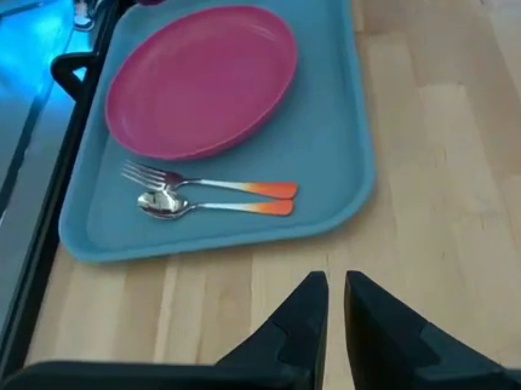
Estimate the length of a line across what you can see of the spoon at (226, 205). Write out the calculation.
Real size ≈ 16.9 cm
Opposite edges: (137, 205), (292, 205)
Size in pixels = 292 - 137 = 155 px
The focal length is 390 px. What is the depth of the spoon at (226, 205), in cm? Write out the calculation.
Distance = focal length · real size / size in pixels = 390 · 16.9 / 155 = 42.5 cm
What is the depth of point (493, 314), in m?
0.316
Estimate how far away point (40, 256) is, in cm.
42.9
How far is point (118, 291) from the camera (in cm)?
40.4
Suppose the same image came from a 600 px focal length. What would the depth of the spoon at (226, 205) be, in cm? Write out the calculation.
Distance = focal length · real size / size in pixels = 600 · 16.9 / 155 = 65.4 cm
